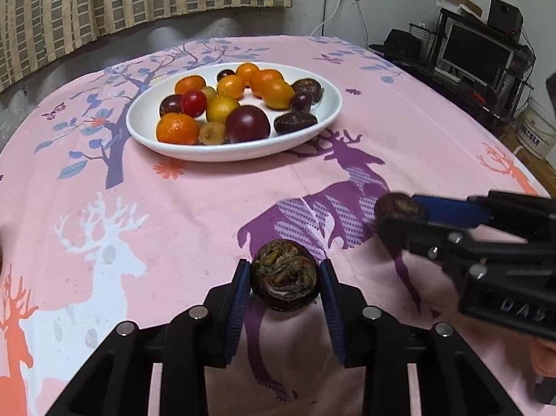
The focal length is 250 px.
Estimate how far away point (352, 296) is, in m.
0.091
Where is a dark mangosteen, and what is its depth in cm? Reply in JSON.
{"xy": [285, 280], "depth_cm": 10.7}
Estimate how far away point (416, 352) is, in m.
0.063
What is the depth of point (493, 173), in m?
0.243
